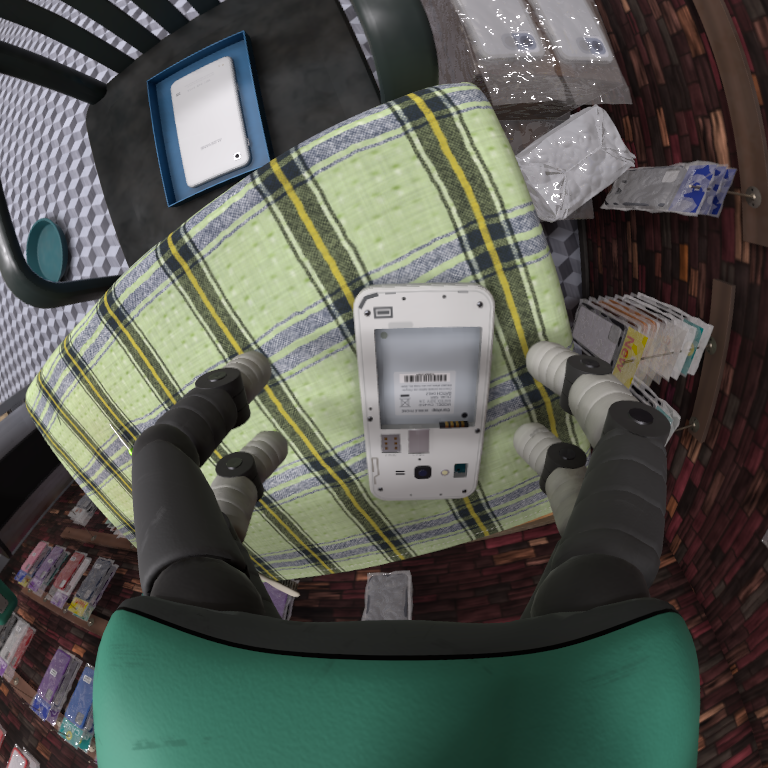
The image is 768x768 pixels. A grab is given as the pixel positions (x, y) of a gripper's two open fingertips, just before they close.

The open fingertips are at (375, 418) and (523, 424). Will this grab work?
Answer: No

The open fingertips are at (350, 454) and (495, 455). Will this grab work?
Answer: Yes

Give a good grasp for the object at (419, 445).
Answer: [[344, 407], [503, 402]]

